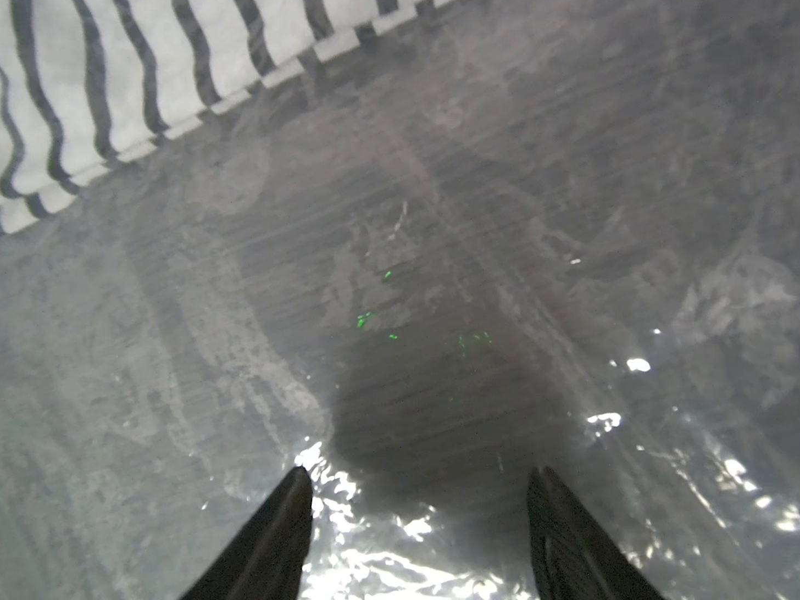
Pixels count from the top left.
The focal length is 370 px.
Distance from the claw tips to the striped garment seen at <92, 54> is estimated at 6 inches.
